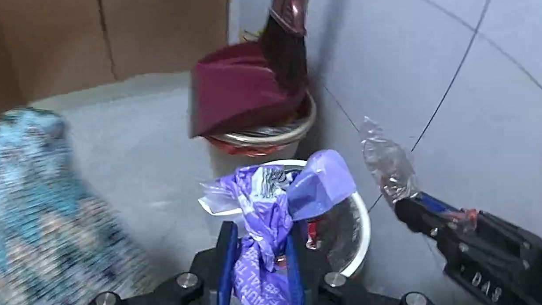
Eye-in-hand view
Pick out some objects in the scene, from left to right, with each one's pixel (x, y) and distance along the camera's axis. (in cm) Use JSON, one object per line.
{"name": "maroon dustpan", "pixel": [234, 88], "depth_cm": 58.3}
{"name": "white trash bin", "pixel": [260, 148], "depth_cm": 52.7}

